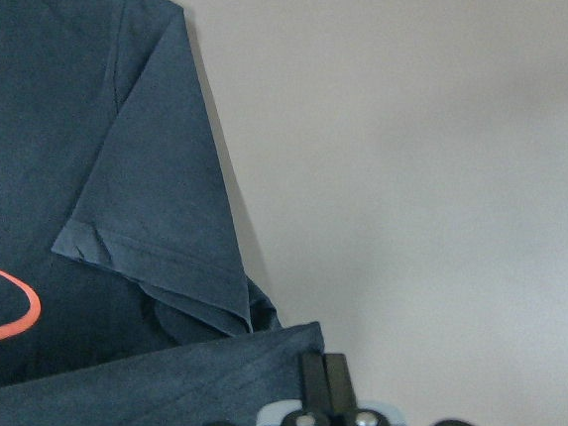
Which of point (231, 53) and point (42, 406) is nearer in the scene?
point (42, 406)

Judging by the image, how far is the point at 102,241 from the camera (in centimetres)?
31.6

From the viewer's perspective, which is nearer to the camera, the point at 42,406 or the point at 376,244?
the point at 42,406

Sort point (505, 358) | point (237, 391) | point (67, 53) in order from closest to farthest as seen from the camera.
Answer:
point (237, 391) → point (505, 358) → point (67, 53)

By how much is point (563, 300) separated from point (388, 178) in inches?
5.73

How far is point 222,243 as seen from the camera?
320 millimetres

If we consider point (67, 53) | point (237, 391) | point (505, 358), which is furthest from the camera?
point (67, 53)

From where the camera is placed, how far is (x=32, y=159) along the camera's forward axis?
345 mm

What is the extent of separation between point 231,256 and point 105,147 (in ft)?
0.42

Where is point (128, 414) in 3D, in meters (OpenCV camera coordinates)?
(-0.060, 0.078, 0.178)

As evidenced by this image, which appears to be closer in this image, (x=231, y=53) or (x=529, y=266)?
(x=529, y=266)

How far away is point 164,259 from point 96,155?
101mm

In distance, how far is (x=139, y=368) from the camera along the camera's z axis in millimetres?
176

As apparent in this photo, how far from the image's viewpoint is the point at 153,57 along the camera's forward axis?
363 mm

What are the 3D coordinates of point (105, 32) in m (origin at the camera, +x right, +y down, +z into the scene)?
(-0.143, -0.145, 0.367)

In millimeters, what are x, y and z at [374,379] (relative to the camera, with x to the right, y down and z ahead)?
(61, 112, 307)

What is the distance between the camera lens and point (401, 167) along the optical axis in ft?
1.12

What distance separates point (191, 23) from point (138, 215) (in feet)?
0.56

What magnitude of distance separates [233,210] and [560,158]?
246 millimetres

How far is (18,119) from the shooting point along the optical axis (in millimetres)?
352

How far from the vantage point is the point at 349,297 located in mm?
320

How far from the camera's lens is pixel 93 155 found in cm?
34.6

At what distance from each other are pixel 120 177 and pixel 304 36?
0.610ft
